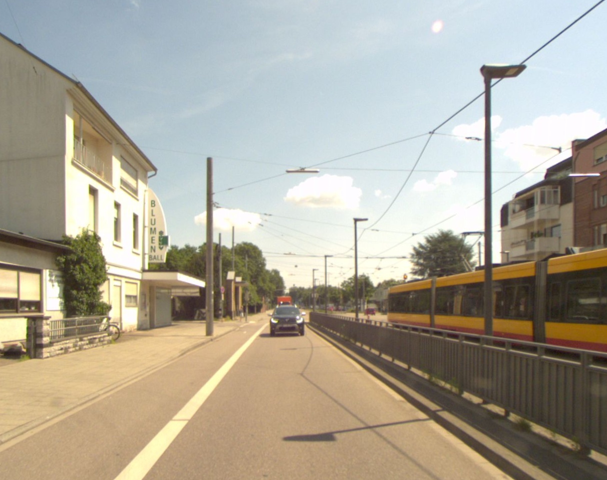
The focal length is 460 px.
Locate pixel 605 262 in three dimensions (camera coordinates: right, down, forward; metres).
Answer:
(8.17, 0.71, 13.06)

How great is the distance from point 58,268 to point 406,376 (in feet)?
42.3

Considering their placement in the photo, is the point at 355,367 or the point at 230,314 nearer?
the point at 355,367

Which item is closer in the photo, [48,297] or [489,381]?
[489,381]

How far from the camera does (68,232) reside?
1730cm

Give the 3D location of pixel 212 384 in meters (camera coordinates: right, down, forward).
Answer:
(-1.99, 3.12, 9.40)

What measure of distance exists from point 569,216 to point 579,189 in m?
2.31

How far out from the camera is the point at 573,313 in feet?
46.7

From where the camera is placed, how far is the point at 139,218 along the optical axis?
26518 mm

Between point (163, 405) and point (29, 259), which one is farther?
point (29, 259)

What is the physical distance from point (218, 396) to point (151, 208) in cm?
2152

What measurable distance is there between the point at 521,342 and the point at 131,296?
757 inches

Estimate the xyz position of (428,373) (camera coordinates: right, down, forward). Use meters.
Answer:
(2.27, 2.46, 8.29)

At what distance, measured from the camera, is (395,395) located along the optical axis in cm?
772

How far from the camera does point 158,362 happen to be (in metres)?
12.9

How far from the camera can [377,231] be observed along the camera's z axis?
82.3ft

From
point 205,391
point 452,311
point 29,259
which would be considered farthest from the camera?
point 452,311

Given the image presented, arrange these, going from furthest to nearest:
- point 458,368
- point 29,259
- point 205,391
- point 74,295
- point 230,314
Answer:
point 230,314 > point 74,295 > point 29,259 > point 205,391 > point 458,368

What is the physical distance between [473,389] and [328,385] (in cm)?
341

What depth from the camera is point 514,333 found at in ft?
57.2

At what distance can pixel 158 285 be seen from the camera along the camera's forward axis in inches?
1175

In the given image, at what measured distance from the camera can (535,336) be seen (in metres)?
16.1

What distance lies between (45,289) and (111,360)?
4.50 meters
